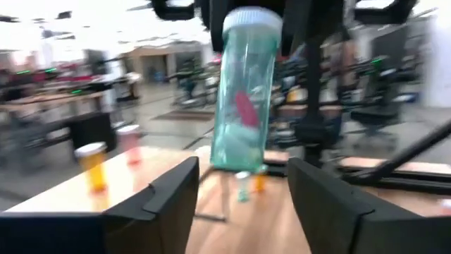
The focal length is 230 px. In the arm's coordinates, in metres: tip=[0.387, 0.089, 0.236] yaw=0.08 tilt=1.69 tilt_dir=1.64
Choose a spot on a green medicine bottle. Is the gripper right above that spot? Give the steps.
Green medicine bottle: at (246, 106)
Spot straight below the gripper: (248, 168)
Offset right in the image ≈ 0.001 m
Offset up in the image ≈ 0.001 m
Image right, in the arm's axes = (cos(yaw), sin(yaw)) = (cos(0.08), sin(0.08)) = (0.997, 0.080)
Image up, in the arm's axes = (-sin(yaw), cos(yaw)) = (-0.080, 0.997)
Move = offset right × image right + offset up × image up = 0.001 × (0.997, 0.080) + 0.001 × (-0.080, 0.997) = (0.001, 0.001) m
New position = tip + move = (0.387, 0.089) + (0.001, 0.001) = (0.388, 0.090) m
Distance to move = √(0.001² + 0.001²) = 0.001 m
Lined up (within 0.02 m)? 0.001 < 0.02, so yes
